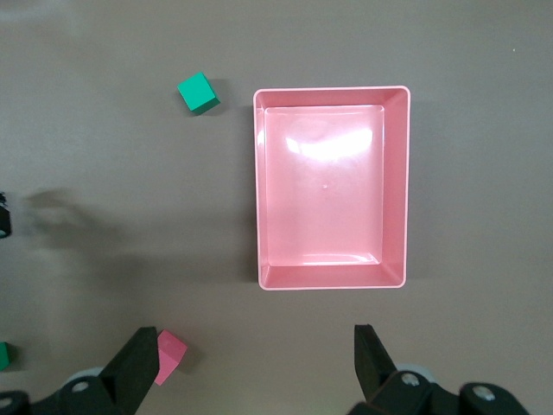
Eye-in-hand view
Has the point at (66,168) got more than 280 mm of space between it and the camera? Yes
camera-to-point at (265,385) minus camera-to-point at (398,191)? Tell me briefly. 122 mm farther.
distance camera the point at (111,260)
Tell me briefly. Estimated at 655 mm.
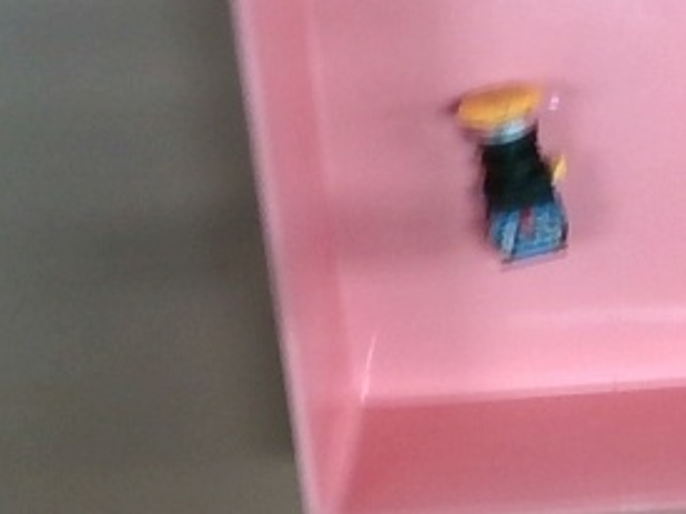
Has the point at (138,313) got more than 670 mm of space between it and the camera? No
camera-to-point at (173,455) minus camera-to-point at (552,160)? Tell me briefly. 91 mm farther.
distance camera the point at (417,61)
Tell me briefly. Estimated at 445 mm.
